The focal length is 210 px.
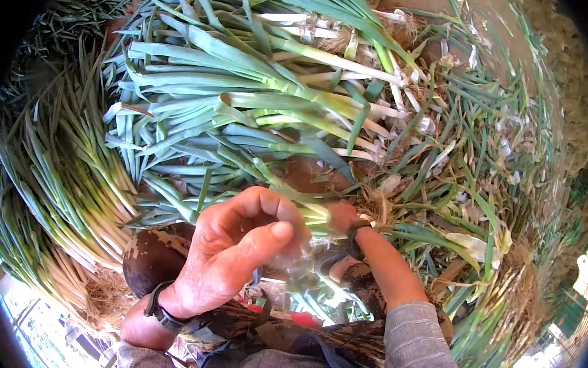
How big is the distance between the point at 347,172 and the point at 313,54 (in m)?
0.384

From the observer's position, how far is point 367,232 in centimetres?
45.1

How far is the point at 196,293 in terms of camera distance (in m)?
0.134

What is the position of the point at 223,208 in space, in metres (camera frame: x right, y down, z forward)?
(-0.054, 0.018, 0.154)

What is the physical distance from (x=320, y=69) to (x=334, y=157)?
0.269m

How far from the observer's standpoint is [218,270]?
132mm

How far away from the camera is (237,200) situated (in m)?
0.158

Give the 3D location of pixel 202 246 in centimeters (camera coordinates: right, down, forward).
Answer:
(-7.0, 4.7, 14.4)

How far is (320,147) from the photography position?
1.970 ft

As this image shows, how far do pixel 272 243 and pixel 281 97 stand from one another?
1.287 ft

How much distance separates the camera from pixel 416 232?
2.112 feet

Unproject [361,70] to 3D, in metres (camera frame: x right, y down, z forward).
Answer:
(0.167, -0.289, 0.453)

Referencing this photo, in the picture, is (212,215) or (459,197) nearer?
(212,215)

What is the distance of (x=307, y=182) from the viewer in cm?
65.7

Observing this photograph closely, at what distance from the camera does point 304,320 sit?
48.6 centimetres

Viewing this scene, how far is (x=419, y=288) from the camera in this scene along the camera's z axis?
0.300 meters

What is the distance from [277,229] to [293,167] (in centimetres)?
52.4

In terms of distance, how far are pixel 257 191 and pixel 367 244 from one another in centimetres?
35.9

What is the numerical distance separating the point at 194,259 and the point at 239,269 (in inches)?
1.65

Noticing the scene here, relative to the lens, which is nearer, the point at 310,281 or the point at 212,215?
the point at 212,215
